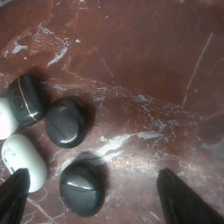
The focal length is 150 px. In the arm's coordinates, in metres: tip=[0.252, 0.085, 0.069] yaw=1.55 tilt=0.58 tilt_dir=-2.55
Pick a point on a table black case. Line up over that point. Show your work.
Table black case: at (82, 187)
Where the gripper would land: (113, 144)
Offset right in the picture: about -0.026 m
Offset up in the picture: about -0.037 m
Picture right, in the arm's axes = (cos(yaw), sin(yaw)) = (cos(1.55), sin(1.55)) = (0.021, 1.000)
Picture up, in the arm's axes = (-sin(yaw), cos(yaw)) = (-1.000, 0.021)
Move = offset right * picture right + offset up * picture up = -0.026 * (0.021, 1.000) + (-0.037) * (-1.000, 0.021) = (0.036, -0.027) m
Goal = tip + move = (0.252, 0.085) + (0.036, -0.027) = (0.288, 0.058) m
Length of the move = sqrt(0.036^2 + (-0.027)^2) = 0.045 m
Lined up before moving (within 0.02 m)? 0.045 >= 0.02, so no
